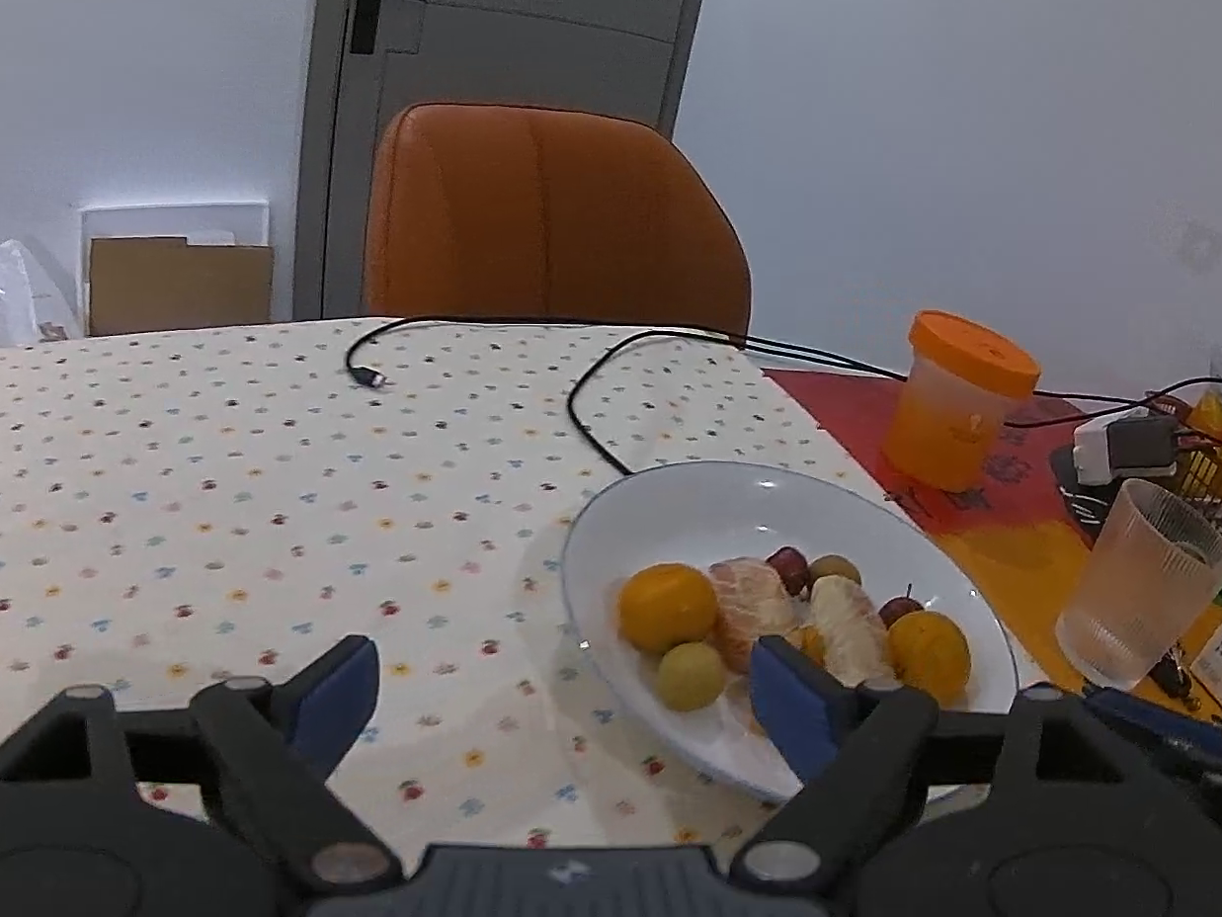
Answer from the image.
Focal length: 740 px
**Question:** How wide does the hand have to open to take the small orange located at [665, 605] (cm)?
**Answer:** 3.9 cm

**Question:** What distance separates the white plate located at [703, 511] from the small orange located at [665, 605] (cm)?
**Answer:** 8.6 cm

**Question:** Range to the small orange located at [665, 605] (cm)?
**Answer:** 28.4 cm

